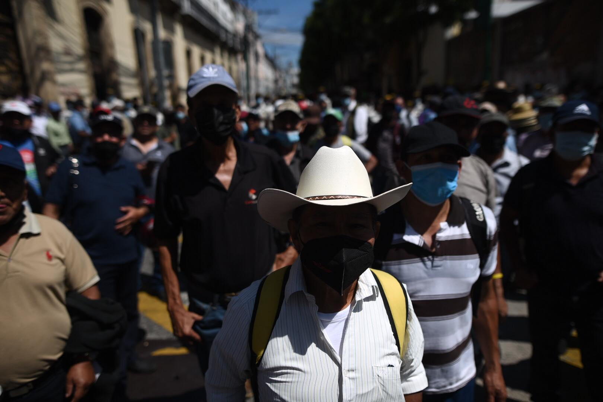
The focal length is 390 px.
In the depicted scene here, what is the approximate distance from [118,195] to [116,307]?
130 cm

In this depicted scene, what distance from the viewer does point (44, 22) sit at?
1526 cm

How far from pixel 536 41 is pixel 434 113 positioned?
50.9 feet

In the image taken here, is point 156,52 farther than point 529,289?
Yes

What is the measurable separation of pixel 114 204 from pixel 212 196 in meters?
1.41

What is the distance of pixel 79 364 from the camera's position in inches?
84.0

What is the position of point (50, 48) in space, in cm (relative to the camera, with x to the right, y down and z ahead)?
(-1014, -617, 1571)

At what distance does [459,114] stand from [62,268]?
3.11 metres

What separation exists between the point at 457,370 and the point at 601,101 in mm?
6732

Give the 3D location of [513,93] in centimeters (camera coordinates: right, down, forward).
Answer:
(511, -258, 936)

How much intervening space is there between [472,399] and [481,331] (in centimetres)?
37

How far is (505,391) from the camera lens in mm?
2098

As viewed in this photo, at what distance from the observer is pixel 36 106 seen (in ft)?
37.8

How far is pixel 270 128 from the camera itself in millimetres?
8492

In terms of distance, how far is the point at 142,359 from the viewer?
371 cm

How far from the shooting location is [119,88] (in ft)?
68.1

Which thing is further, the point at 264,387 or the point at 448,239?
the point at 448,239

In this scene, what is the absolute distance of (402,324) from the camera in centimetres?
152

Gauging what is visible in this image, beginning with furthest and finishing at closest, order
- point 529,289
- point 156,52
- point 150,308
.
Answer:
point 156,52 > point 150,308 > point 529,289

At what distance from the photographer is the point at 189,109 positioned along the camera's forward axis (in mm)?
2475

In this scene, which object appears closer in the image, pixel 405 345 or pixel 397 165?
pixel 405 345

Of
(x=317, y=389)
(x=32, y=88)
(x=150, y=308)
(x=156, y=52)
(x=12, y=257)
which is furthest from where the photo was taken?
(x=32, y=88)

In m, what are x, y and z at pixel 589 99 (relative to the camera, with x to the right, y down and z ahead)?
(6.28, -2.22, 8.48)
